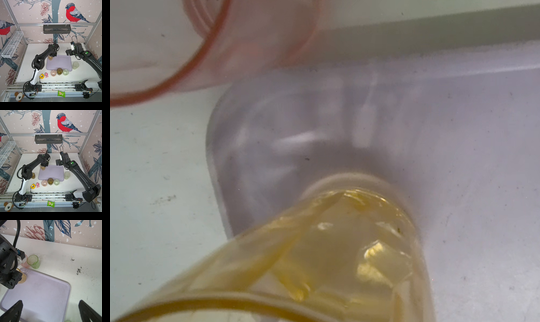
From where this photo was taken, how far away is the surface at (x=528, y=31) (cm)? Leave out the unit.
Answer: 12.6
What distance separates the surface at (x=127, y=239) from the camera (cm)? Leave out the unit.
Answer: 21.1
What distance is the surface at (x=373, y=207) from the camera at (cm)? Leave out the unit.
Answer: 15.9
Quick one: depth of the surface at (x=516, y=256) (cm)? Leave out the unit.
Answer: 14.4
In three-dimensional space, how far apart are the surface at (x=516, y=256) and the surface at (x=373, y=207) (cm)? Leave out the unit.
Answer: 6.8
